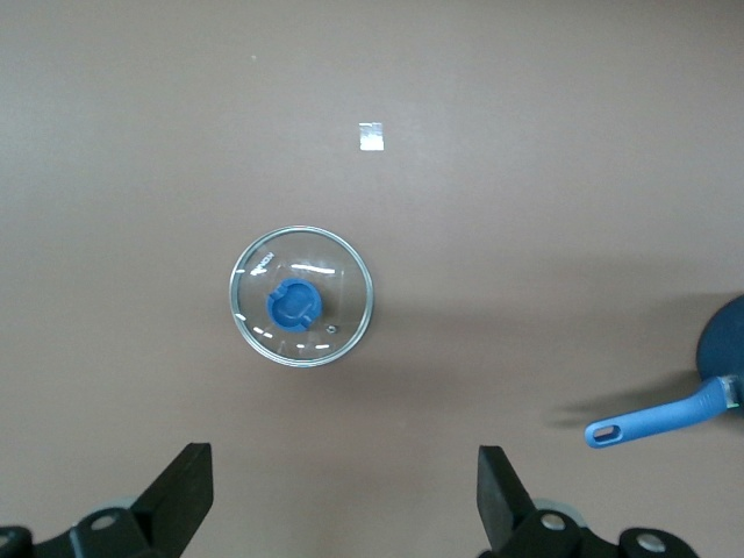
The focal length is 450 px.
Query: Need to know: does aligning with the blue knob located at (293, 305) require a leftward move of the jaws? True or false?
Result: True.
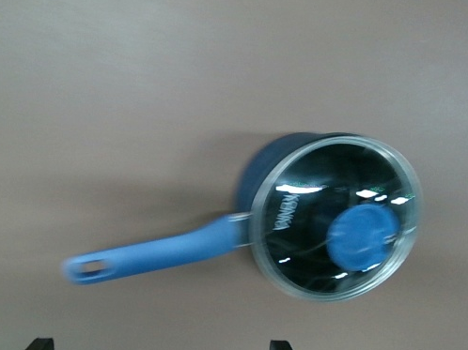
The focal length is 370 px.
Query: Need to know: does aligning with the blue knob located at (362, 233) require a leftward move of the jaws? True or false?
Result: False.
